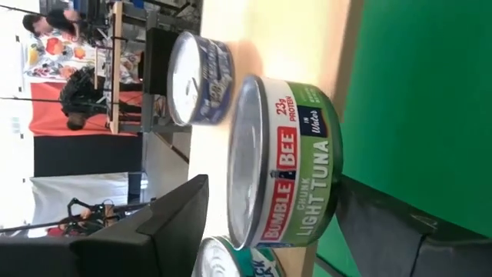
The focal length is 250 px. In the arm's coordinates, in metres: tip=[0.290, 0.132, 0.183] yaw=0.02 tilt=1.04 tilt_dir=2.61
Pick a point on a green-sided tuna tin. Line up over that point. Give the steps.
Green-sided tuna tin: at (284, 165)
Spot straight below the gripper: (440, 176)
Offset right in the image: about 0.018 m, after correcting for the viewing angle (in raw pixels, the point is left of the landing spot)
Offset up in the image: about 0.008 m
Image right, in the arm's axes = (cos(yaw), sin(yaw)) = (cos(0.02), sin(0.02)) = (1.000, 0.020)
Image up, in the arm's axes = (-sin(yaw), cos(yaw)) = (-0.020, 1.000)
Move = offset right * image right + offset up * image up = 0.018 * (1.000, 0.020) + 0.008 * (-0.020, 1.000) = (0.018, 0.008) m
New position = tip + move = (0.290, 0.132) + (0.018, 0.008) = (0.308, 0.140) m
Distance to move = sqrt(0.018^2 + 0.008^2) = 0.01970 m
Lined up before moving (within 0.02 m)? 0.01970 < 0.02, so yes
